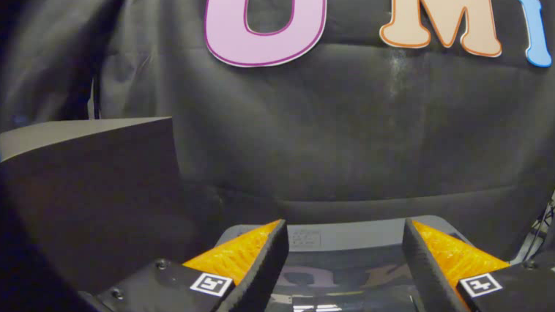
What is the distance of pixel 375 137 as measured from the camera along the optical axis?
0.380 metres

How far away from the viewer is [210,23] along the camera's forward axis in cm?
38.0

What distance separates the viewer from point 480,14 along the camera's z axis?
264mm

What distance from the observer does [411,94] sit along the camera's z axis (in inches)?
13.61

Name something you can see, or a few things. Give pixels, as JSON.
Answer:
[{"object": "washing machine", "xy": [348, 238]}, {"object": "grey box-like block", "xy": [91, 187]}]

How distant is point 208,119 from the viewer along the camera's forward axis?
1.414ft

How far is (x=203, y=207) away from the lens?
1.603ft

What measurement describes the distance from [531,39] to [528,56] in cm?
6.4

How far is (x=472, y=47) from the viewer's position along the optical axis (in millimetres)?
292

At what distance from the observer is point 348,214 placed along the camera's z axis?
43.6 cm

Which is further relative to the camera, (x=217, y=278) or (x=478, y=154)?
(x=478, y=154)

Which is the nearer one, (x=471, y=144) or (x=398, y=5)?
(x=398, y=5)

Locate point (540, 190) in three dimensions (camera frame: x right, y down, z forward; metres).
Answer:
(0.649, 0.138, 0.329)

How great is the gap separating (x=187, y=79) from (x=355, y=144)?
0.342 meters

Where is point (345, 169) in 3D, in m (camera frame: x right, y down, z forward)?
(0.118, 0.028, 0.407)

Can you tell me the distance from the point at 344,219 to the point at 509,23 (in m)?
0.622

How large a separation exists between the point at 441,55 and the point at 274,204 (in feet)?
1.470

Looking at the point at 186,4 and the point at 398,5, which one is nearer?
the point at 398,5
